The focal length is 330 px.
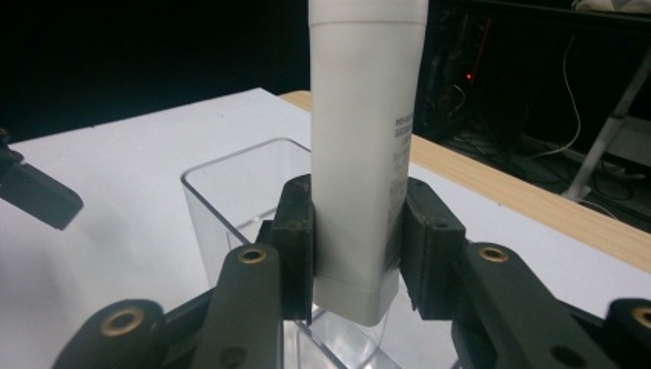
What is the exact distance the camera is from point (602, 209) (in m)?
1.40

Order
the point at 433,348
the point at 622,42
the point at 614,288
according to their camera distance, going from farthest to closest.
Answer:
the point at 622,42, the point at 614,288, the point at 433,348

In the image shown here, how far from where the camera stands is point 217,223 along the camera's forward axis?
0.13 m

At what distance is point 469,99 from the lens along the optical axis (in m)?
2.05

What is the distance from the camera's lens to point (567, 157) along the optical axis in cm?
171.3

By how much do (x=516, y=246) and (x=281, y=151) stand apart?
8.13 inches

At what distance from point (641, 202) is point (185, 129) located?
1880 mm

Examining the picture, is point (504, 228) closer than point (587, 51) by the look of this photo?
Yes

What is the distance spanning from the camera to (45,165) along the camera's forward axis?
1.139 feet

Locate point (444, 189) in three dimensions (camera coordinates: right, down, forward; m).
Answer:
(0.118, 0.006, 0.330)

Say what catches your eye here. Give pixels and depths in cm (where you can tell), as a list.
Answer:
- white tube (363, 145)
- organizer (231, 191): 17.5 cm

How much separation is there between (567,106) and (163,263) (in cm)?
196.0

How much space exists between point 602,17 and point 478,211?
89.3 centimetres

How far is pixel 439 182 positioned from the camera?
1.113 feet

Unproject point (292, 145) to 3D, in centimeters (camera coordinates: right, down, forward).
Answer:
(-1.8, -2.1, 18.2)

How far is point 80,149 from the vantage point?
14.82 inches

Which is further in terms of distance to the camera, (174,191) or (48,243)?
(174,191)

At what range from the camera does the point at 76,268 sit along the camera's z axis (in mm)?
236
